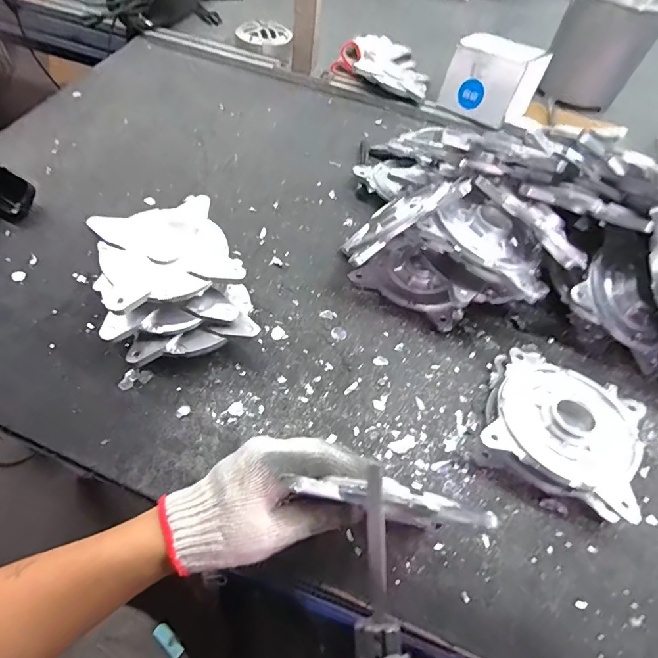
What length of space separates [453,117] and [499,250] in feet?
1.335

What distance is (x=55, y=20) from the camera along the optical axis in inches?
36.14

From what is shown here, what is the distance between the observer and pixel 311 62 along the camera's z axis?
0.805 m

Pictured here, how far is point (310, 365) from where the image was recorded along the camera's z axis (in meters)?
0.495

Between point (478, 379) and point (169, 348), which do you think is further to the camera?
point (478, 379)

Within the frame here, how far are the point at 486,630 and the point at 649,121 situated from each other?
1379 millimetres

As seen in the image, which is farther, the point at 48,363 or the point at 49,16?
the point at 49,16

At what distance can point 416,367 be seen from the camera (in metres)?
0.518

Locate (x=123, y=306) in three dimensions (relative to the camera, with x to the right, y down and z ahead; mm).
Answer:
(-205, -22, 408)

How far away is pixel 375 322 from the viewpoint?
0.547 metres

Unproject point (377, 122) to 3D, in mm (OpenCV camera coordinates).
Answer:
(82, -362, 789)

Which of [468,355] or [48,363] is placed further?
[468,355]

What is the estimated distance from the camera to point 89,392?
43.2 centimetres

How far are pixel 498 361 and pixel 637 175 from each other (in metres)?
0.248

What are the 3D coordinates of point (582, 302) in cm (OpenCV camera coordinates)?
(29.4, -2.9, 53.2)

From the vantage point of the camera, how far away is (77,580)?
0.265 m

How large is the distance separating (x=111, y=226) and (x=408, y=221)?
1.074 ft

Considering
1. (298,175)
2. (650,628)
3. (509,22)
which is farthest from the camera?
(509,22)

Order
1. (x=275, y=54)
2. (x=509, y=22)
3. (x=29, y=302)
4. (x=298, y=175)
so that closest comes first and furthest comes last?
(x=29, y=302), (x=298, y=175), (x=275, y=54), (x=509, y=22)

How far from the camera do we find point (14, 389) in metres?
0.420

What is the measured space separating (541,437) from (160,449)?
38.1cm

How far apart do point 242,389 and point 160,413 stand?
9.1cm

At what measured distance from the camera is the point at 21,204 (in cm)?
54.2
